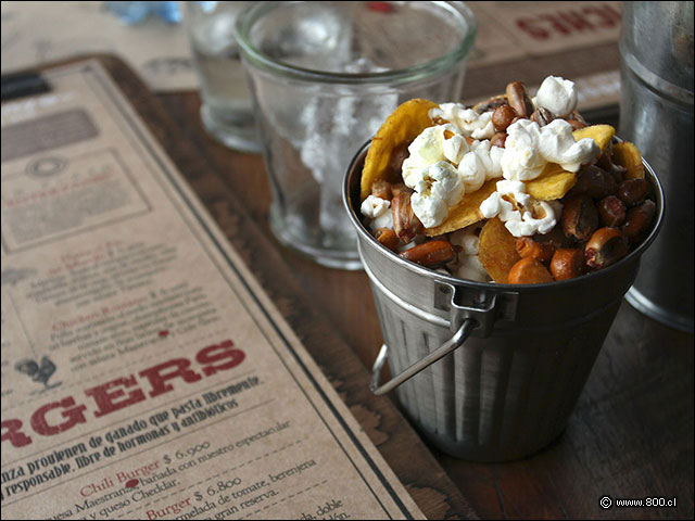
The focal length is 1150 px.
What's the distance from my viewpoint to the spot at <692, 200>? Estimated at 43.2 cm.
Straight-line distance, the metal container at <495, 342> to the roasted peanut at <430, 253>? Approximately 3.5 cm.
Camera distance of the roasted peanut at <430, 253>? Around 35.4 cm.
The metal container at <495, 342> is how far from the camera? 36.0 cm.
